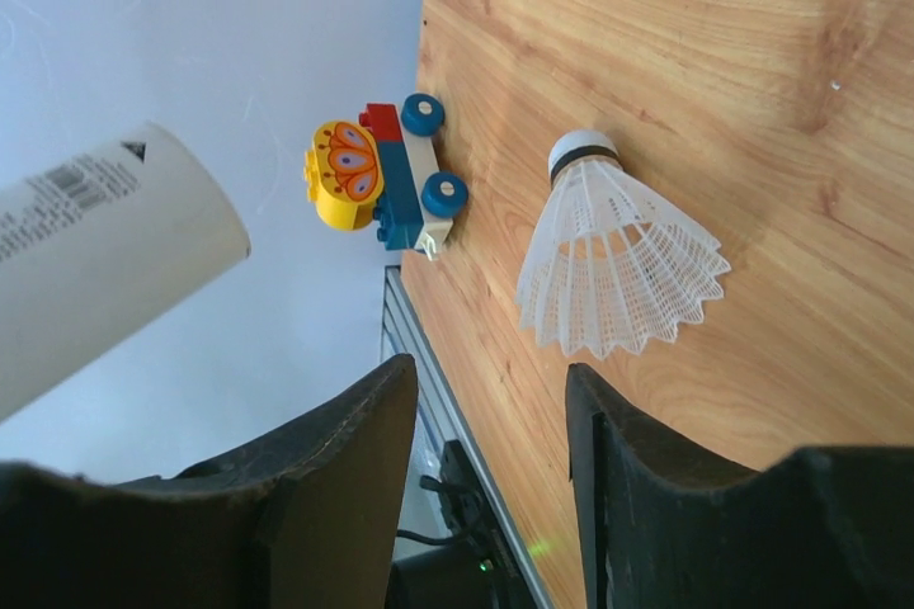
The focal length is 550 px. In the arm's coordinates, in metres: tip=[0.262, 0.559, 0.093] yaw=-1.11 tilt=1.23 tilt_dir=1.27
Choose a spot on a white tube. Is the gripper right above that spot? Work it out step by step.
White tube: pixel (114, 231)
Where the gripper would land: (693, 338)
Gap right in the picture ≈ -0.083 m
Gap up in the picture ≈ 0.037 m
Picture right, in the arm's axes = (cos(yaw), sin(yaw)) = (cos(-1.11), sin(-1.11)) = (0.445, -0.896)
Picture up, in the arm's axes = (-sin(yaw), cos(yaw)) = (0.896, 0.445)
Move = gap right · picture right + gap up · picture up = -0.083 · (0.445, -0.896) + 0.037 · (0.896, 0.445) = (-0.004, 0.091) m
Target = tip + move = (0.262, 0.559) + (-0.004, 0.091) = (0.258, 0.650) m
Length of the move = √((-0.004)² + 0.091²) = 0.091 m
Lined up (within 0.02 m)? 0.091 ≥ 0.02, so no
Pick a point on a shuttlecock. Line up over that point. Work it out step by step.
Shuttlecock: pixel (622, 263)
Where the gripper would land: (693, 338)
Gap right in the picture ≈ -0.029 m
Gap up in the picture ≈ 0.022 m
Picture right, in the arm's axes = (cos(yaw), sin(yaw)) = (cos(-1.11), sin(-1.11)) = (0.445, -0.896)
Picture up, in the arm's axes = (-sin(yaw), cos(yaw)) = (0.896, 0.445)
Move = gap right · picture right + gap up · picture up = -0.029 · (0.445, -0.896) + 0.022 · (0.896, 0.445) = (0.007, 0.036) m
Target = tip + move = (0.262, 0.559) + (0.007, 0.036) = (0.269, 0.595) m
Length of the move = √(0.007² + 0.036²) = 0.037 m
Lined up already (within 0.02 m)? 0.037 ≥ 0.02, so no
